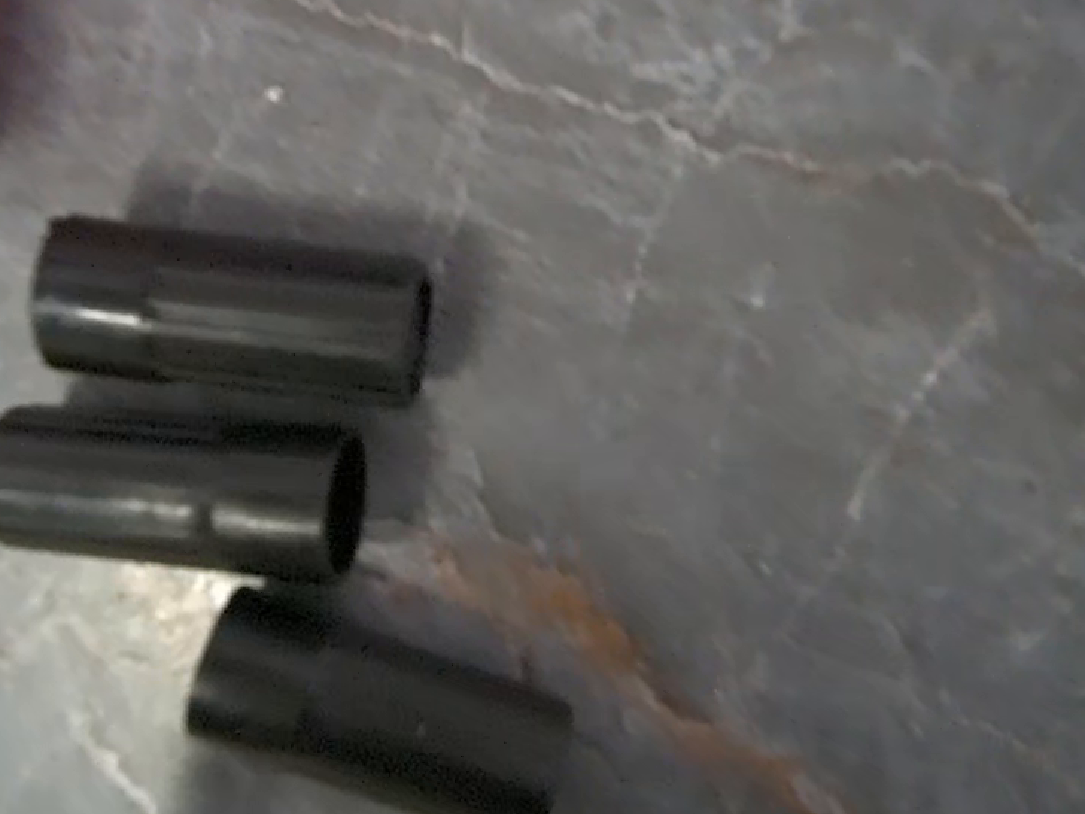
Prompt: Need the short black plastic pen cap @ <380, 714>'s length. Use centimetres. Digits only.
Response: 3.4

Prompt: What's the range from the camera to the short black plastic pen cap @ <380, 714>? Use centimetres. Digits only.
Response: 9.0

